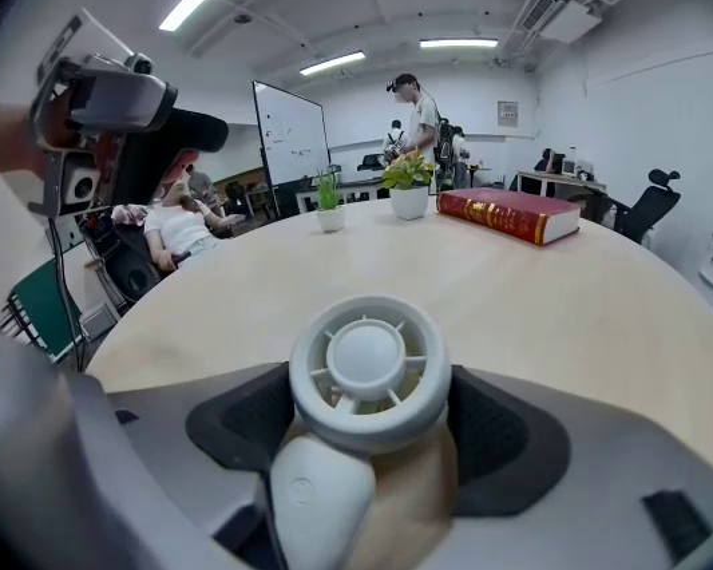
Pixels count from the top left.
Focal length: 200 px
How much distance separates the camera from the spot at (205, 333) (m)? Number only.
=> 0.192
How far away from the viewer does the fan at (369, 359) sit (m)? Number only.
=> 0.077
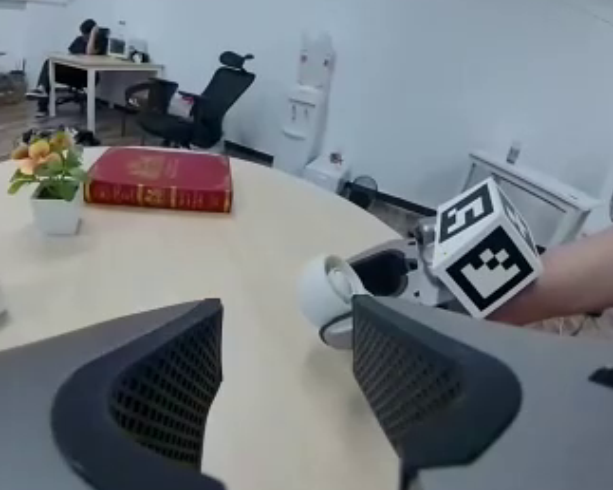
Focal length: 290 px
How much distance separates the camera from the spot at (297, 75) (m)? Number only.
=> 2.135
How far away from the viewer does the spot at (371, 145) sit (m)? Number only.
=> 2.441
